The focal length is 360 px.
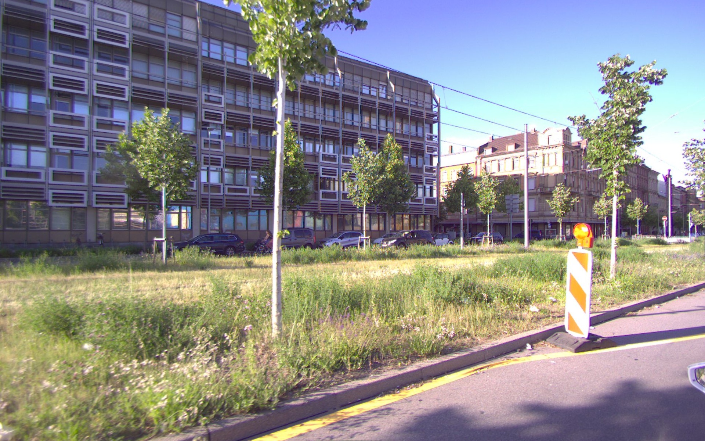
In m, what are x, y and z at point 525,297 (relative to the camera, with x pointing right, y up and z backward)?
(3.26, -1.36, -6.91)

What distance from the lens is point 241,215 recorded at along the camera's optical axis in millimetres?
36768

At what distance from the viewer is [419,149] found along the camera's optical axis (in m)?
48.8

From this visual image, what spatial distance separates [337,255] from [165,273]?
288 inches

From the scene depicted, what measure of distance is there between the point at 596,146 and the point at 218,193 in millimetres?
31170

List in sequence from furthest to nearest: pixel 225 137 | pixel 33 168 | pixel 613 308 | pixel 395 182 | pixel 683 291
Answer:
pixel 225 137
pixel 395 182
pixel 33 168
pixel 683 291
pixel 613 308

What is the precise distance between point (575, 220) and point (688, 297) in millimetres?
65622

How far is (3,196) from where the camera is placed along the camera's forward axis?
84.1ft

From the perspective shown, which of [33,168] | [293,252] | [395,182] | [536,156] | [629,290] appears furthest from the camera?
[536,156]

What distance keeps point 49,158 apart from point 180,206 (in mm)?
9421

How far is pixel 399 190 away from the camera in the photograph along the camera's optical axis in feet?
112

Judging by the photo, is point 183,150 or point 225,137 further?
point 225,137

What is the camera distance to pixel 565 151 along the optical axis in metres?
65.6

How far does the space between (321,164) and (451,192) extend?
1456cm

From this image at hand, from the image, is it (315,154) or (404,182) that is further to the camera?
(315,154)

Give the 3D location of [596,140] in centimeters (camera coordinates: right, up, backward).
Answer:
(664, 218, -996)

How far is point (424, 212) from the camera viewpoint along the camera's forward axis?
5009 centimetres

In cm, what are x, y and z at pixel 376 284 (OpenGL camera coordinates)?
(41, -112, -684)

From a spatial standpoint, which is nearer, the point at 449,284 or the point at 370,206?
the point at 449,284

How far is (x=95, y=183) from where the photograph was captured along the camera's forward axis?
27.3m

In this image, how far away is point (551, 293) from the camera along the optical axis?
7.18m

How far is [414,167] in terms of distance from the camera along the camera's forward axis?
48103 mm

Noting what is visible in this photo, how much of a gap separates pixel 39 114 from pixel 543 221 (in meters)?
70.1
